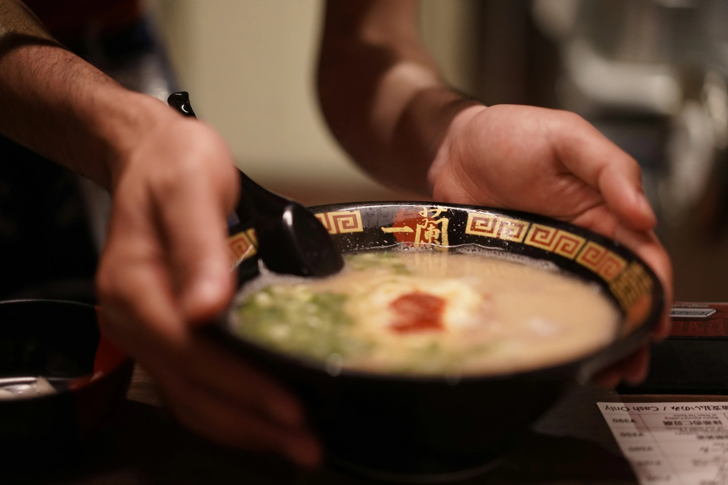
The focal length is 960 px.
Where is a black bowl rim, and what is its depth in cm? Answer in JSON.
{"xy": [560, 368], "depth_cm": 42.9}
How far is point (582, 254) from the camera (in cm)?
60.0
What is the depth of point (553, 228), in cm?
62.2
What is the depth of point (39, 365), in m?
0.596
